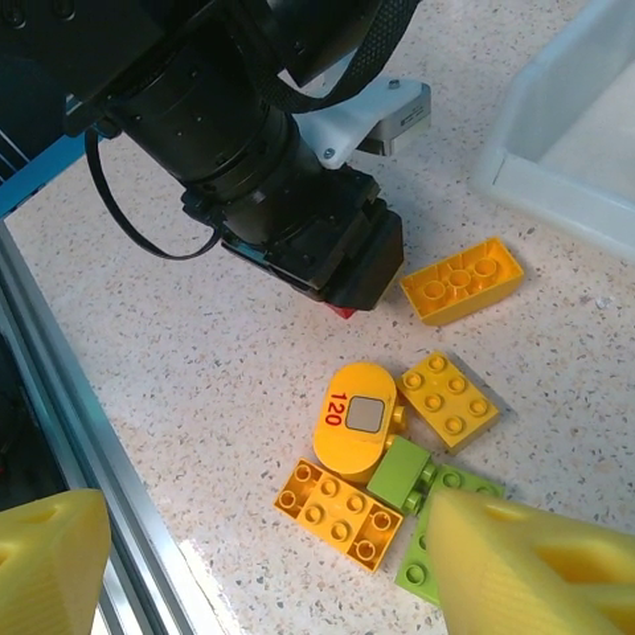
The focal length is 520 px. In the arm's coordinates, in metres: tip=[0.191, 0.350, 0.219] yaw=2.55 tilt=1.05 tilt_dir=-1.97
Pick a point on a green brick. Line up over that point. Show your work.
Green brick: at (402, 479)
Spot straight below the gripper: (399, 596)
Gap right in the picture ≈ 0.012 m
Gap up in the picture ≈ 0.048 m
Picture right, in the arm's axes = (cos(yaw), sin(yaw)) = (cos(2.55), sin(2.55)) = (-0.830, 0.558)
Picture up, in the arm's axes = (-sin(yaw), cos(yaw)) = (-0.558, -0.830)
Move = gap right × picture right + gap up × picture up = 0.012 × (-0.830, 0.558) + 0.048 × (-0.558, -0.830) = (-0.037, -0.033) m
New position = tip + move = (0.191, 0.350) + (-0.037, -0.033) = (0.154, 0.317) m
Length of the move = √((-0.037)² + (-0.033)²) = 0.050 m
Lined up to begin with (within 0.02 m)? 0.050 ≥ 0.02, so no
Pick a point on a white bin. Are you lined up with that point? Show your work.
White bin: at (590, 115)
Spot straight below the gripper: (399, 596)
Gap right in the picture ≈ 0.173 m
Gap up in the picture ≈ 0.286 m
Picture right, in the arm's axes = (cos(yaw), sin(yaw)) = (cos(2.55), sin(2.55)) = (-0.830, 0.558)
Picture up, in the arm's axes = (-sin(yaw), cos(yaw)) = (-0.558, -0.830)
Move = gap right × picture right + gap up × picture up = 0.173 × (-0.830, 0.558) + 0.286 × (-0.558, -0.830) = (-0.303, -0.141) m
New position = tip + move = (0.191, 0.350) + (-0.303, -0.141) = (-0.112, 0.209) m
Length of the move = √((-0.303)² + (-0.141)²) = 0.334 m
Lined up (within 0.02 m)? 0.334 ≥ 0.02, so no
